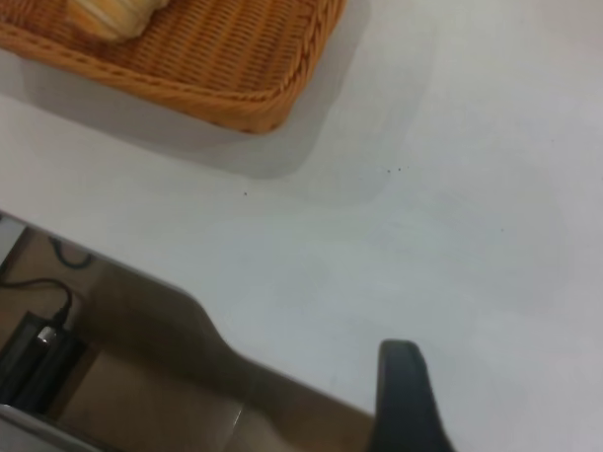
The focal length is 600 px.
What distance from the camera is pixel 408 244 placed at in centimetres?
43.3

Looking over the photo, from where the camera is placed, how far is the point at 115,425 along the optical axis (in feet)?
3.823

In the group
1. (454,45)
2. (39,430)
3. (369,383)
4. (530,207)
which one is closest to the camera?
(369,383)

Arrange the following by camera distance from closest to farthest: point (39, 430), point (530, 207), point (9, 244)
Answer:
point (530, 207) < point (39, 430) < point (9, 244)

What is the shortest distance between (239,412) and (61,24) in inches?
34.10

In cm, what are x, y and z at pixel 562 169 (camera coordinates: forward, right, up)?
(45.5, 19.4, 4.2)

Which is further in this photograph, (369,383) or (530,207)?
(530,207)

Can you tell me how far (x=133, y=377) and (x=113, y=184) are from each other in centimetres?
83.9

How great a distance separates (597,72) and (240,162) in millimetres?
291

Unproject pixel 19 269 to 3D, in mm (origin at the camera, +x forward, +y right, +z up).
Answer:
(1270, -597, -93)

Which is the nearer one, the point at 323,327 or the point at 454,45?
the point at 323,327

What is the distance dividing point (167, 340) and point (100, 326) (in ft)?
0.471

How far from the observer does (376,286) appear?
0.422 metres

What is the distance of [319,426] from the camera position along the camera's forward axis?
115.9 centimetres

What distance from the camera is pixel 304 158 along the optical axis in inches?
17.95

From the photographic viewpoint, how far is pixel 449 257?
43.0cm

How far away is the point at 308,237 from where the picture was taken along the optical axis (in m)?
0.434

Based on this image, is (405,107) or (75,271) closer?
(405,107)

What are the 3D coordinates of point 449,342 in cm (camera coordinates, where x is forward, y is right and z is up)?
(40.9, 10.0, -7.9)

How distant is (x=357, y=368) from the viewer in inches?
15.85

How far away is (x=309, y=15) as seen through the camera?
0.485 meters

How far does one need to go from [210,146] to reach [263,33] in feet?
0.332

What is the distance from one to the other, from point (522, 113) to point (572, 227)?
9.6 centimetres
